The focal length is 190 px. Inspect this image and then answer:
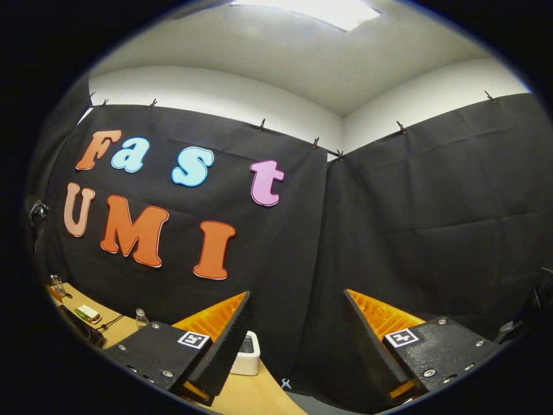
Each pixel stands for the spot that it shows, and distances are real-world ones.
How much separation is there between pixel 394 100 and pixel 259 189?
1.96 m

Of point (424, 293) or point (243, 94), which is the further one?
point (243, 94)

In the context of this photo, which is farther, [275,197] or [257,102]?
[257,102]

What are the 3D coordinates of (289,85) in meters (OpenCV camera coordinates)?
(0.114, -1.855, 1.938)

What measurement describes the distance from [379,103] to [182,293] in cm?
272.0

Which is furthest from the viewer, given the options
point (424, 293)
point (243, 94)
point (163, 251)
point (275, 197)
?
point (243, 94)

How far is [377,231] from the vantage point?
2.394 feet

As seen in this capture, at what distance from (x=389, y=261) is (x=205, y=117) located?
129.8 centimetres

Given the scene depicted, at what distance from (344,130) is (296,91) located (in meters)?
0.94

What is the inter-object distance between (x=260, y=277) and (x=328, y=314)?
42.6 cm

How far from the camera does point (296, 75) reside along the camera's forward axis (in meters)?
1.74

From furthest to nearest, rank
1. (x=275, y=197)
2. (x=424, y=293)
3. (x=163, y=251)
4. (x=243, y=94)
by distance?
1. (x=243, y=94)
2. (x=275, y=197)
3. (x=163, y=251)
4. (x=424, y=293)

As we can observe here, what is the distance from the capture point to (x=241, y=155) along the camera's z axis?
0.96 m

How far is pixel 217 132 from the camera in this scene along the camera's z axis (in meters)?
0.95

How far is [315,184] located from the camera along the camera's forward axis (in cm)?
109.3

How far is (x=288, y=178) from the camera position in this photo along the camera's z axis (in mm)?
1033

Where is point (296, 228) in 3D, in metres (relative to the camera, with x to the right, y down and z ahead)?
(0.107, 0.126, 0.958)

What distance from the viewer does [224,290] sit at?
744mm

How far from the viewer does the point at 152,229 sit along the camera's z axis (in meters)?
0.68

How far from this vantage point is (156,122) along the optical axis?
81.2cm

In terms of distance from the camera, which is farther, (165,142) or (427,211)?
(165,142)

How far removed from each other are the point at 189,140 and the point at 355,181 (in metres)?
0.98

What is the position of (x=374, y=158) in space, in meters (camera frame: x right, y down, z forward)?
(0.533, -0.316, 0.882)
